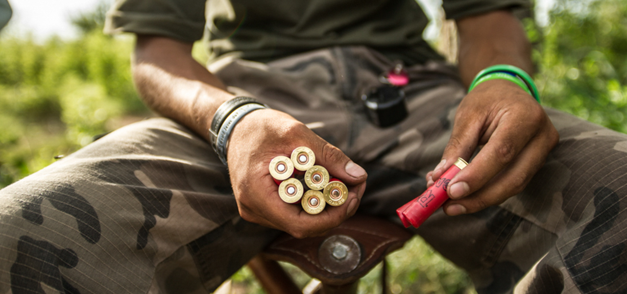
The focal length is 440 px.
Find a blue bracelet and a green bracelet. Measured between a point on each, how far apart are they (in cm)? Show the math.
Blue bracelet: at (231, 125), depth ~ 37.7 cm
Green bracelet: at (512, 73), depth ~ 43.3 cm
Gap across the image ~ 26.8 cm
Depth gap = 43.3 - 37.7 = 5.6 cm
Straight-line distance = sqrt(gap across the image**2 + depth gap**2) = sqrt(26.8**2 + 5.6**2) = 27.4 cm
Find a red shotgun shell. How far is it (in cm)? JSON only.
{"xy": [429, 198], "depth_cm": 34.1}
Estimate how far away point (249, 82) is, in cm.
51.3
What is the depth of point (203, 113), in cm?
41.6
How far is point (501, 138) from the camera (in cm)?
34.0
